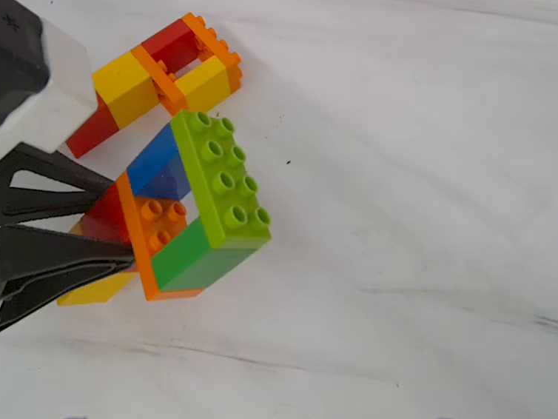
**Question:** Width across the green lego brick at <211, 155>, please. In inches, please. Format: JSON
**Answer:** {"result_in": 1.0}

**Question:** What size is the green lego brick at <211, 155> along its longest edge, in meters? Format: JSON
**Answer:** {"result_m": 0.062}

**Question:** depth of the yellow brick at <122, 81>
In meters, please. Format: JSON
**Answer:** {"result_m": 0.370}

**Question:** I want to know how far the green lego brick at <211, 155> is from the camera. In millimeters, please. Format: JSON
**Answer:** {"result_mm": 216}

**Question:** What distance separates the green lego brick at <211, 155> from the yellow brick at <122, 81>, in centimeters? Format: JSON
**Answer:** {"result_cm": 18.3}

